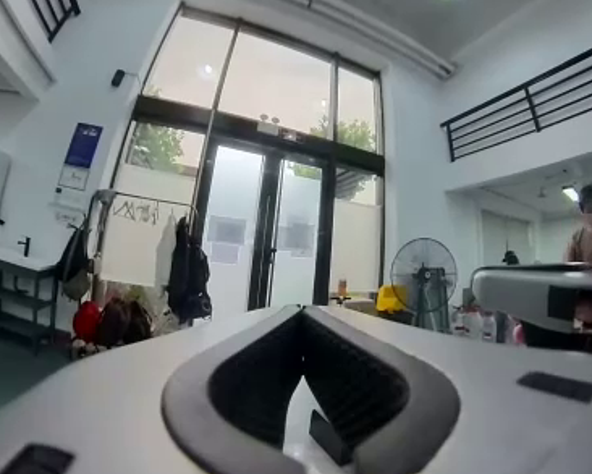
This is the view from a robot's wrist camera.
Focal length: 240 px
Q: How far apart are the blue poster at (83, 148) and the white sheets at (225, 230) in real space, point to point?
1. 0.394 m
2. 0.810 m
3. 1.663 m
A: 3
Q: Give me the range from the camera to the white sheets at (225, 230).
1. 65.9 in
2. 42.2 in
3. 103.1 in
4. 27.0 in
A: 3
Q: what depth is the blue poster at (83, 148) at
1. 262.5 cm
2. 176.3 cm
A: 2
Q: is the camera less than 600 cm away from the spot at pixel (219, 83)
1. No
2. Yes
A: 2
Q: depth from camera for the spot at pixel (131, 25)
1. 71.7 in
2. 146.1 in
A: 1
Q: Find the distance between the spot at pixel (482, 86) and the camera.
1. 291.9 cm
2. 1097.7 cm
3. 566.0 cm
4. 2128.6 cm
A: 1
